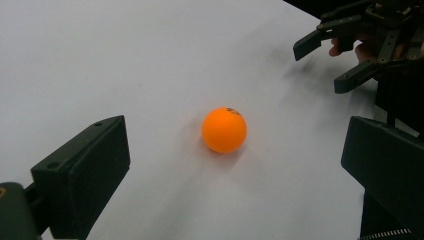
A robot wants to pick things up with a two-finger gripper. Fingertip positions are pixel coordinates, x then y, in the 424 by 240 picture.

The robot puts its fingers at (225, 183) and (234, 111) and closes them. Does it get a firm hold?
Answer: Yes

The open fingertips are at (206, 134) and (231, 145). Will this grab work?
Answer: No

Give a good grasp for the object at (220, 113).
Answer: [[189, 123], [248, 155]]

